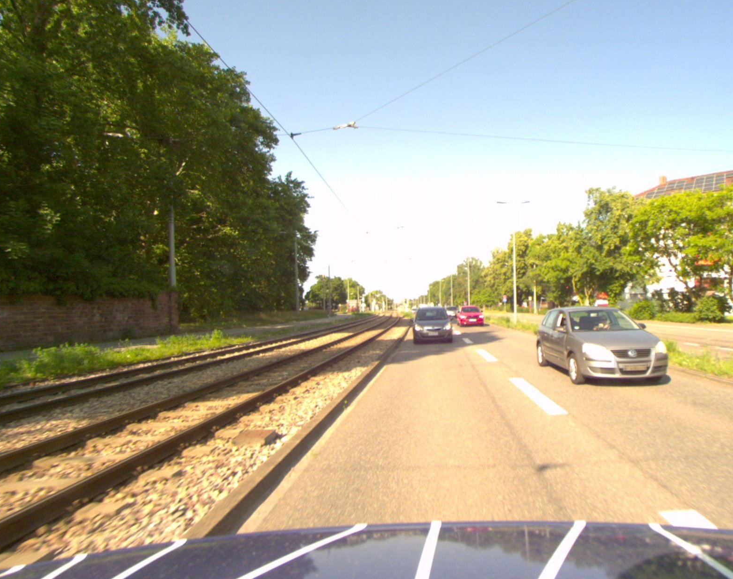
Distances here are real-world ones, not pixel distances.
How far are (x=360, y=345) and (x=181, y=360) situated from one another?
674 centimetres

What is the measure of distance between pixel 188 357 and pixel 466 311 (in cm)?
2181

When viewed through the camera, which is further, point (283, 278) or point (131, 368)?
point (283, 278)

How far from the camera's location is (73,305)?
19.1 metres

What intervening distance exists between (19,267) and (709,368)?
20.2 m

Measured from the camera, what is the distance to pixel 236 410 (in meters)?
7.49

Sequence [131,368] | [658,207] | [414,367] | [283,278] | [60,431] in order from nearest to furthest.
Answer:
1. [60,431]
2. [414,367]
3. [131,368]
4. [658,207]
5. [283,278]

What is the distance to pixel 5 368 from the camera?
510 inches

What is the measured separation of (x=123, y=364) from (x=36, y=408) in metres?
4.60

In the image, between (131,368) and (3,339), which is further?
(3,339)

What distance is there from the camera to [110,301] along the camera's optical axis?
68.4ft

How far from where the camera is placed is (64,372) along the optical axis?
38.3 feet

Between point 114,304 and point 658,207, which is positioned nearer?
point 114,304

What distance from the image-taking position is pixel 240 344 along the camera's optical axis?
780 inches

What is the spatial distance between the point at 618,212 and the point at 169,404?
4046 centimetres

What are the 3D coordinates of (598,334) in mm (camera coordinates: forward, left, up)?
(8165, -4907, -945)

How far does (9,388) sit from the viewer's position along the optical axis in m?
10.1

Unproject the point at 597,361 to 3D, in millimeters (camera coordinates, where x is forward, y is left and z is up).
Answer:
(7690, -4599, -1424)

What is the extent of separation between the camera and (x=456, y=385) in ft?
28.5

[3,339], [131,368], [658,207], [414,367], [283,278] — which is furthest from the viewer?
[283,278]

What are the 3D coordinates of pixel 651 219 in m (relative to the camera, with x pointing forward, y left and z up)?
(28.73, -21.38, 5.26)

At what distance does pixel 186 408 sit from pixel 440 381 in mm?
4787

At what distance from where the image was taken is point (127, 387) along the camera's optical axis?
10393mm
